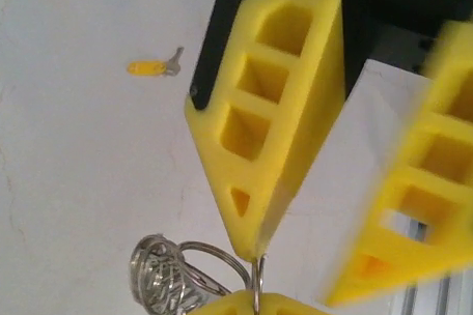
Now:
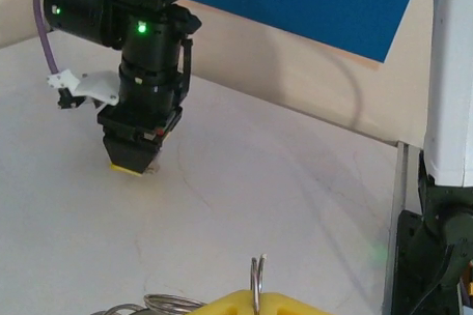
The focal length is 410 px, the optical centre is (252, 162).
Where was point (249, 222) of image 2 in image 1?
hidden
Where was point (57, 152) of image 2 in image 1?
[83, 61]
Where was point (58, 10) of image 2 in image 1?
moved
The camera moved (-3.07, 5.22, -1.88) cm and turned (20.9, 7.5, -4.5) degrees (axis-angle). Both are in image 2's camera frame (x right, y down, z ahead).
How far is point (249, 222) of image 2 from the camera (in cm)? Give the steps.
Match in image 1: hidden, so can't triangulate
Depth ≈ 49.0 cm
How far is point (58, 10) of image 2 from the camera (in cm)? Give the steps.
Match in image 1: it moved, so can't triangulate
Depth ≈ 37.6 cm
